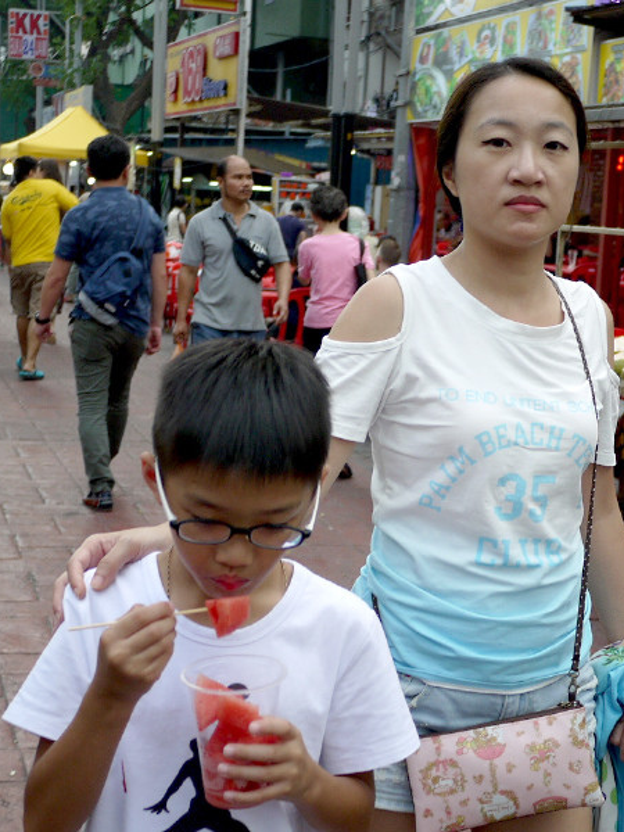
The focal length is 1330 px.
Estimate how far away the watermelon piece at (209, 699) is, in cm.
156.8
